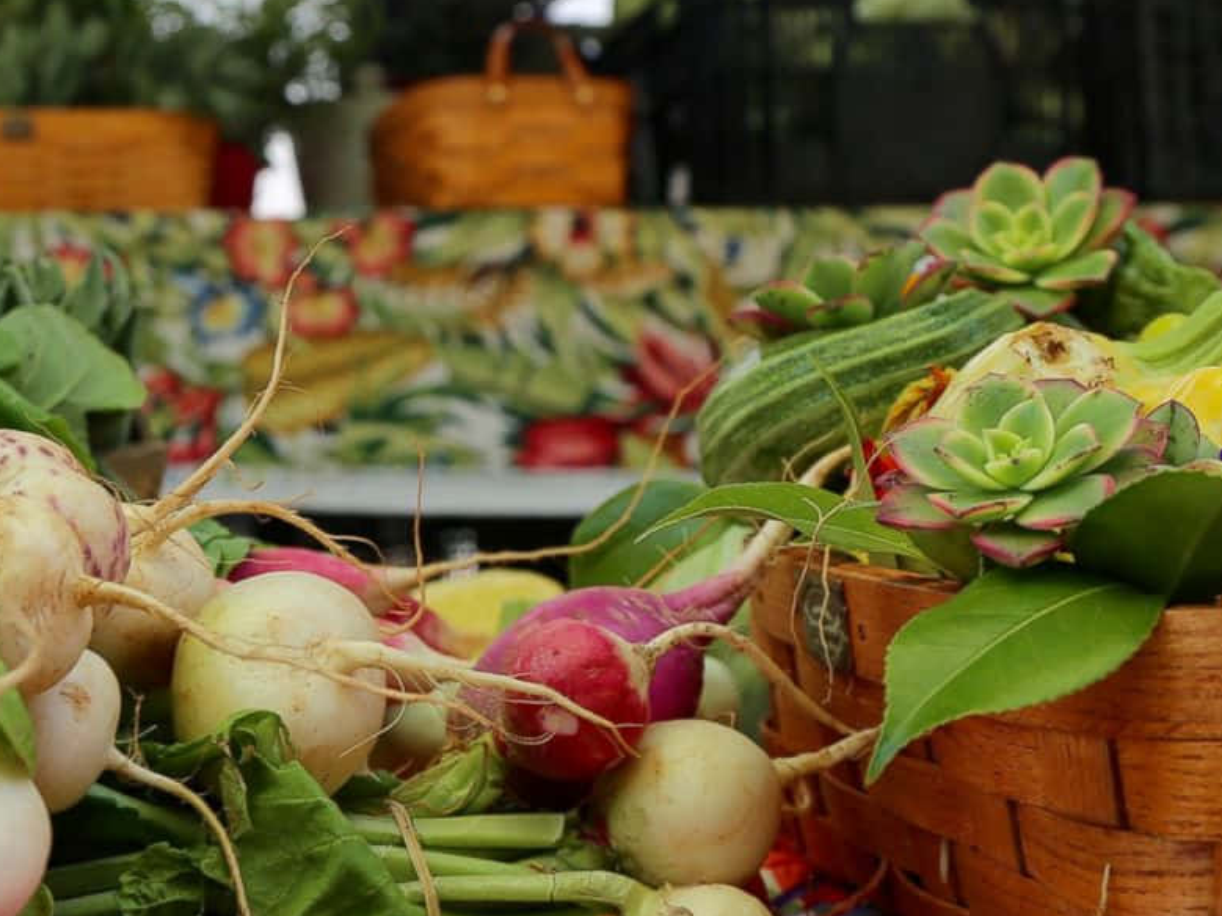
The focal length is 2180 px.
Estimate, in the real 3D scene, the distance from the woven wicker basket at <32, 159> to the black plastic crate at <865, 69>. Around 0.69 m
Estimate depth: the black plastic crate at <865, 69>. Around 1.81 m
